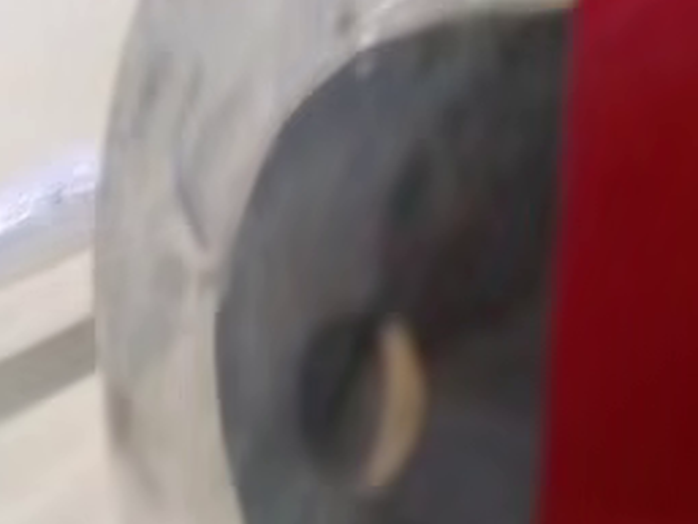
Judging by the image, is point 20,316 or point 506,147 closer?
point 506,147

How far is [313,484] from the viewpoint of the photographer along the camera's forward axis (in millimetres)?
90

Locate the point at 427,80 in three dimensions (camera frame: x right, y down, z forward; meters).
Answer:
(0.009, -0.021, 0.121)

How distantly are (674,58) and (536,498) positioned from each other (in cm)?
4.7

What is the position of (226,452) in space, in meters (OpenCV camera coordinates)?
(-0.011, 0.018, 0.103)

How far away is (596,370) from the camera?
3.27 inches

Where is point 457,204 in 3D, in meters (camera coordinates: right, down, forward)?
(0.011, -0.006, 0.104)

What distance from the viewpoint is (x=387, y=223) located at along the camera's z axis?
4.22 inches

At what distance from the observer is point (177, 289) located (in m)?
0.13

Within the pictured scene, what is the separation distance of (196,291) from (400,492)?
1.78 inches

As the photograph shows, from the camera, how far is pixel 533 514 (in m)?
0.08

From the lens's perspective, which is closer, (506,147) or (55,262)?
(506,147)

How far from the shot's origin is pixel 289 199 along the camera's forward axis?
118 mm

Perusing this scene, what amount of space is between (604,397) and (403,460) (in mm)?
17

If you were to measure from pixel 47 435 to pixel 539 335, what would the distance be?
11.3cm

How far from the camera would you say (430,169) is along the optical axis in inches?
4.34

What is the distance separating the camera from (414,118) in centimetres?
11.8

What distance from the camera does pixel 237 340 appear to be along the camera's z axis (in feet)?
0.35

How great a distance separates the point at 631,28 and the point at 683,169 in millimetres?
20
